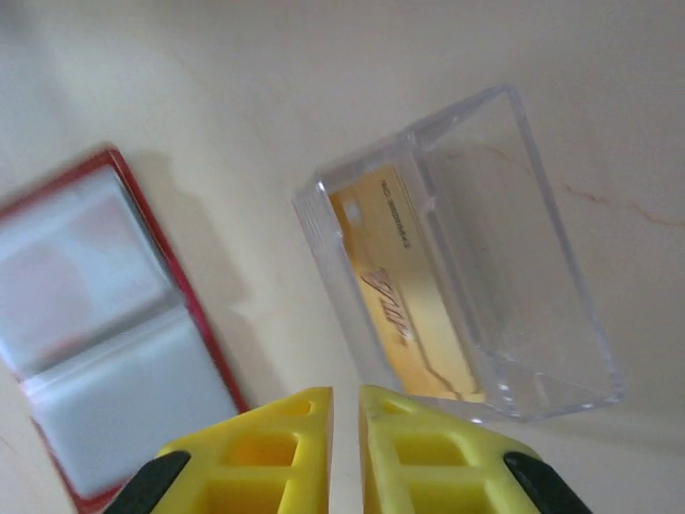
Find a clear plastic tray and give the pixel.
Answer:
[536, 267]

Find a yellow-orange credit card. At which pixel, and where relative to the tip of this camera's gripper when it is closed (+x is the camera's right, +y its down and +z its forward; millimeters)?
(401, 290), offset (22, -21, 63)

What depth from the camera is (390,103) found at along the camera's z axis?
186 mm

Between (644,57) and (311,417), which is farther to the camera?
(644,57)

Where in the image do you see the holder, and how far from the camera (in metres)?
(96,321), 0.196 metres

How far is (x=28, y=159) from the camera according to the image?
0.662 feet

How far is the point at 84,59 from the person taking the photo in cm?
19.6

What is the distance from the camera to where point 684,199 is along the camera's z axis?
179 millimetres

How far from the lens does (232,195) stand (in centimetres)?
19.5

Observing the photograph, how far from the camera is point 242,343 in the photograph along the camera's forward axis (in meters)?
0.200

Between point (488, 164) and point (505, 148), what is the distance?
0.033 ft

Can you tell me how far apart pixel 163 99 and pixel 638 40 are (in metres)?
0.209

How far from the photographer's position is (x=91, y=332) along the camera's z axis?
19.7cm

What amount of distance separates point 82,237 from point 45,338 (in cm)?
5.3

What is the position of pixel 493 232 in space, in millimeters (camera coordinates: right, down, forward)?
(68, -11, 187)

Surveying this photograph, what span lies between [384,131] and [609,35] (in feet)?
0.335

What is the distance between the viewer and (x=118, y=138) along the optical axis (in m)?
0.197

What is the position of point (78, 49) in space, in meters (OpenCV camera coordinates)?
(-0.123, -0.097, 0.196)

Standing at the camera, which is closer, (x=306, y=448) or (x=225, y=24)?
(x=306, y=448)

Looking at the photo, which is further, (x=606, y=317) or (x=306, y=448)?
(x=606, y=317)
